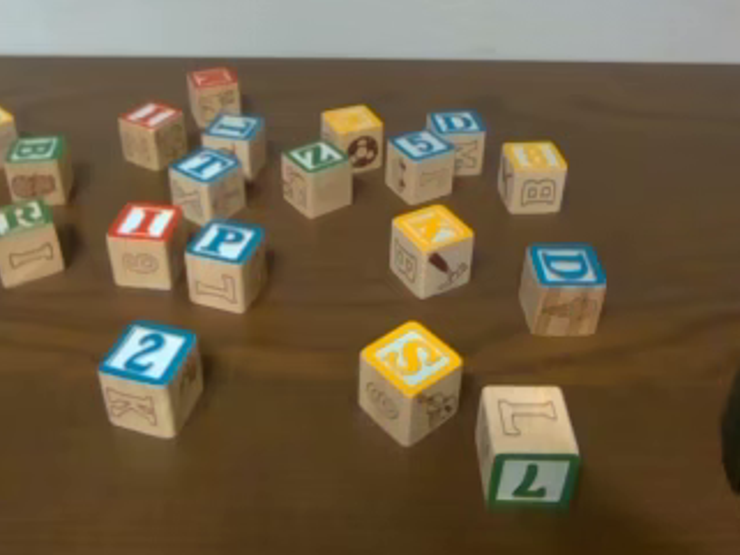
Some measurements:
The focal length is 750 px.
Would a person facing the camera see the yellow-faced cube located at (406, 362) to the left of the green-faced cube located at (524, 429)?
no
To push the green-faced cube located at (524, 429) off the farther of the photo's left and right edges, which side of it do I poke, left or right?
right
